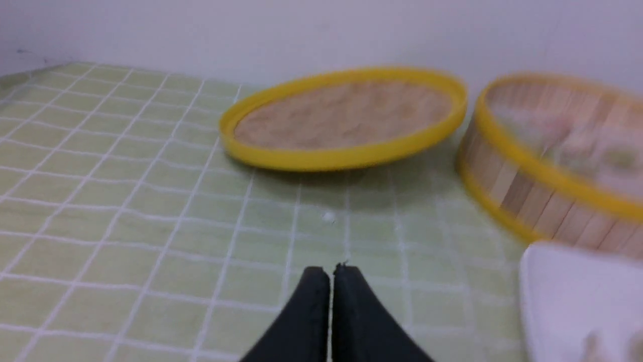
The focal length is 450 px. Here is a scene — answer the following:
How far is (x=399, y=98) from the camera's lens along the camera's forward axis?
0.537 meters

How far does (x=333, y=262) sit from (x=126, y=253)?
158mm

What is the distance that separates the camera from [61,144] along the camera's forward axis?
17.48 inches

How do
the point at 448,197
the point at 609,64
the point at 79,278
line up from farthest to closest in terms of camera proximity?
the point at 609,64 > the point at 448,197 > the point at 79,278

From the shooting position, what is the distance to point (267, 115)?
1.766 ft

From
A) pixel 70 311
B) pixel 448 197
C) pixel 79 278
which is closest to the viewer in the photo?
pixel 70 311

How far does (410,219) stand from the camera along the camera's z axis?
0.431m

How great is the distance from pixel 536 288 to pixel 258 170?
0.274 meters

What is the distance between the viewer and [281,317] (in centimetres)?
8.8

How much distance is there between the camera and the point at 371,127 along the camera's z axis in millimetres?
500

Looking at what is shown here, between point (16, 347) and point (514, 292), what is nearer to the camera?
point (16, 347)

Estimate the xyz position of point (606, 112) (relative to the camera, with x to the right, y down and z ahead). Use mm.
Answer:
(354, -93, 571)

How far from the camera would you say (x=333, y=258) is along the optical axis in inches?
14.71

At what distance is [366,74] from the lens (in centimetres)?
58.2

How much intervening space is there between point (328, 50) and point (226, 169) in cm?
23.5

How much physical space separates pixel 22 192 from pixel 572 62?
0.627 meters

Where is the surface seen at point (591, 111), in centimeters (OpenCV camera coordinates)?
(34.0, -9.5, 57.9)

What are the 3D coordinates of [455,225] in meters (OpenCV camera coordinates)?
(0.127, 0.038, 0.434)

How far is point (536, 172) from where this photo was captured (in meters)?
0.404

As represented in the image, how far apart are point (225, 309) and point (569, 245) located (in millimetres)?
306

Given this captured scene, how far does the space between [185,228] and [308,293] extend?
0.298 meters

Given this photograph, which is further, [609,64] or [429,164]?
[609,64]
